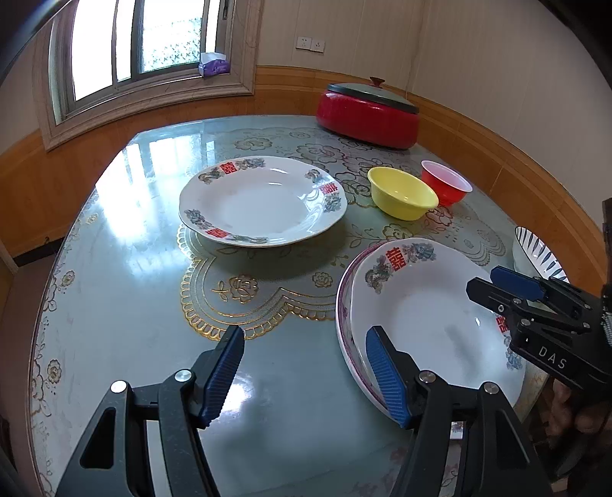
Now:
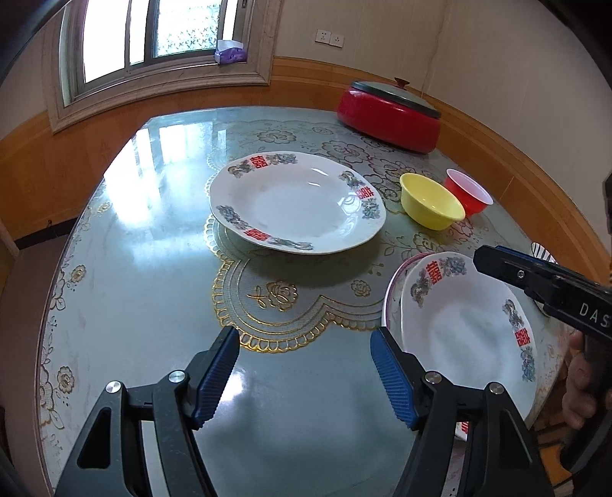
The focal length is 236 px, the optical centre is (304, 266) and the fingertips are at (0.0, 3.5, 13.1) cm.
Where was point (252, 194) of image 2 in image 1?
[220, 198]
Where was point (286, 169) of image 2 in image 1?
[253, 172]
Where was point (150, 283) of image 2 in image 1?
[130, 284]
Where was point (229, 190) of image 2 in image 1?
[198, 195]
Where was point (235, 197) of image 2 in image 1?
[203, 202]
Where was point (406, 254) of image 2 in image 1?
[374, 245]
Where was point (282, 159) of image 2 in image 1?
[251, 163]
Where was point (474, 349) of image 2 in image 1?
[448, 336]
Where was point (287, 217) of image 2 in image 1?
[253, 217]
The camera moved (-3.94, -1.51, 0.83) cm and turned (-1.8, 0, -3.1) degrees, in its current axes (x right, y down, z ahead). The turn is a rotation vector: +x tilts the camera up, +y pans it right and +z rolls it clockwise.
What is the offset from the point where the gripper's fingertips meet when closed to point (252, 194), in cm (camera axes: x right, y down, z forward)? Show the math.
Same point in image 1: (220, 198)
Lens distortion: too large to triangulate
Depth: about 27.7 cm
Right of the camera: about -6.5 cm
Down from the camera: about -9.0 cm
Offset = (right, down, depth) - fingertips = (-6.5, -9.0, 27.7) - (0.0, 3.5, 13.1) = (-6.5, -12.5, 14.6) cm
Would the fingertips close on that exact spot? no
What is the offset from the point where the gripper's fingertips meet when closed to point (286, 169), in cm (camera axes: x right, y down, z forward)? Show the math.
Same point in image 1: (253, 172)
Lens distortion: too large to triangulate
Depth: about 31.0 cm
Right of the camera: about -2.6 cm
Down from the camera: about -13.7 cm
Offset = (right, down, depth) - fingertips = (-2.6, -13.7, 31.0) - (0.0, 3.5, 13.1) = (-2.6, -17.2, 17.9) cm
Would the fingertips close on that exact spot? no
